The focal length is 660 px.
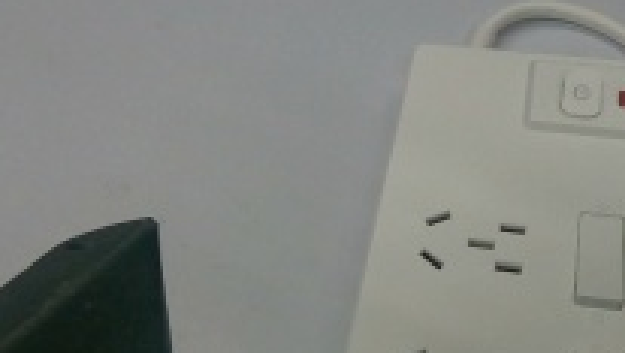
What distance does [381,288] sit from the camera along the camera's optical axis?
0.195m

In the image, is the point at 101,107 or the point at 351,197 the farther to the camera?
the point at 101,107

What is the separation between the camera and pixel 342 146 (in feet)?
0.827

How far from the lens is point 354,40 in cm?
27.7

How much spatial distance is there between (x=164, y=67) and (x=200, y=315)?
0.113m

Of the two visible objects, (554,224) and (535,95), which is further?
(535,95)

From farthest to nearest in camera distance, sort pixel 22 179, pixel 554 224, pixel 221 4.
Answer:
pixel 221 4
pixel 22 179
pixel 554 224

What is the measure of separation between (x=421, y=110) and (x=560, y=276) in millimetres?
75

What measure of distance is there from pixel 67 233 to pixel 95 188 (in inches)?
0.77

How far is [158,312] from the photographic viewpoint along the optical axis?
0.090 m

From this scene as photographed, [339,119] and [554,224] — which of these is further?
[339,119]

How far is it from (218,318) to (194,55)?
0.386 ft

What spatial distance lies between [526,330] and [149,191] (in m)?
0.150

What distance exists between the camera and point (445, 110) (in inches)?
8.74

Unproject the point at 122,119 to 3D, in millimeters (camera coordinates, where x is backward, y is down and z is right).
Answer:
(-280, -23, -74)

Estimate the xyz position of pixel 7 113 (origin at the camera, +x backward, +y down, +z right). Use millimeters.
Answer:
(-294, -26, -123)

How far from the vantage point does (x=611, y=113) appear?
0.672 feet

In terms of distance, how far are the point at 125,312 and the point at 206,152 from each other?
182mm

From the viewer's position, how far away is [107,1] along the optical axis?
0.316m

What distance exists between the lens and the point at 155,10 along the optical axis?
1.010 feet

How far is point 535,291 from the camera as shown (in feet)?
0.600

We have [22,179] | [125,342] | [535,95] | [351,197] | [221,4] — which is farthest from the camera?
[221,4]

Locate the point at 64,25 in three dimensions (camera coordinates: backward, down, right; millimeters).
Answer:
(-314, -67, -107)
